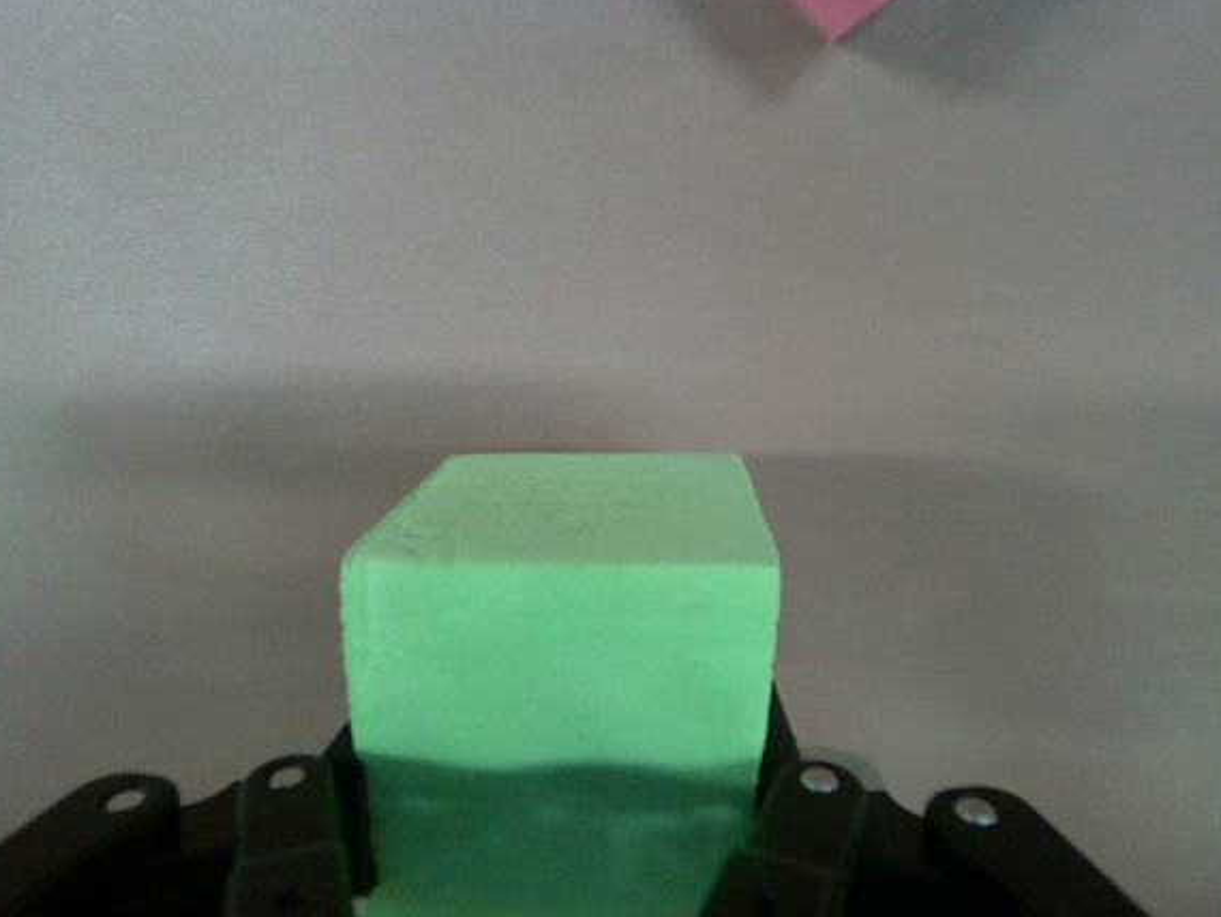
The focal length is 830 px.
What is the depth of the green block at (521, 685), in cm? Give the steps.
True span ≈ 5.4 cm
Edges: (350, 685), (767, 685)
Span in the image = 767 − 350 = 417 px
Depth = focal length × true span / span in the image = 830 × 5.4 / 417 = 10.7 cm
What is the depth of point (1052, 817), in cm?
26.4
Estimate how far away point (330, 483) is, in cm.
25.0
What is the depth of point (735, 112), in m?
0.213
